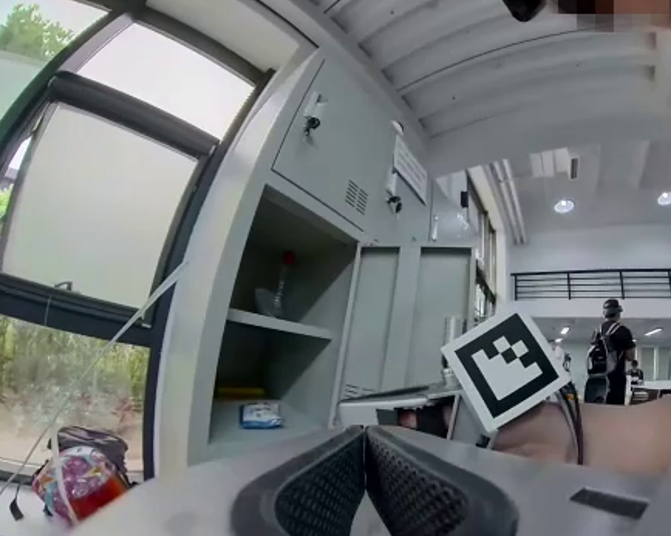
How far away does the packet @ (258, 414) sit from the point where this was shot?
~381 millimeters.
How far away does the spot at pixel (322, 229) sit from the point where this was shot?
~496 millimeters.
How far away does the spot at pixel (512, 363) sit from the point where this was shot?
~114 millimeters.
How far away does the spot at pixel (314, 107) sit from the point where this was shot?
~487 millimeters.
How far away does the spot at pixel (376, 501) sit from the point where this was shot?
~71 millimeters.
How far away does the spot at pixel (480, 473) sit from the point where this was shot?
~46 millimeters.
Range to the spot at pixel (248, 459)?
~64 millimeters.
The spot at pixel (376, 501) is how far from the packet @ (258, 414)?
~392 millimeters.
